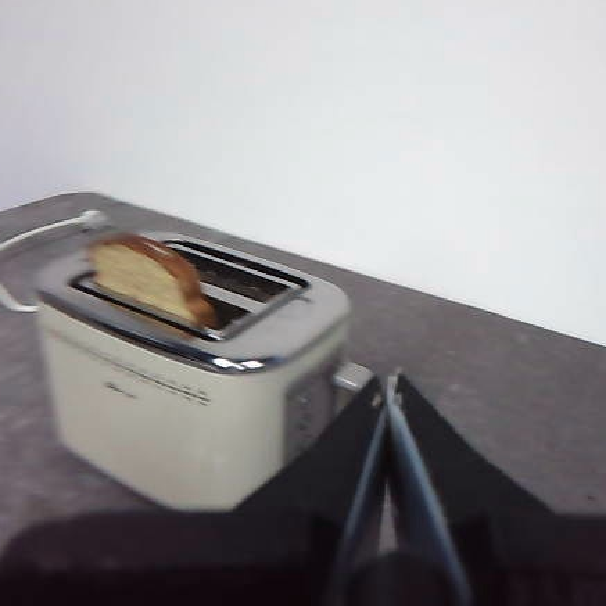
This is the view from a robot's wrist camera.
camera to the toaster at (190, 412) distance pls
No need to be exact. Answer: 448mm.
camera to the brown crust at (150, 248) distance pls
No need to be exact. Answer: 461mm.
Figure out whether the toaster at (190, 412) lies left or right of the hand. Answer: Left.
What's the left-right separation from the fingertips to the brown crust at (150, 248)? No need to be exact. Answer: Left 175mm.
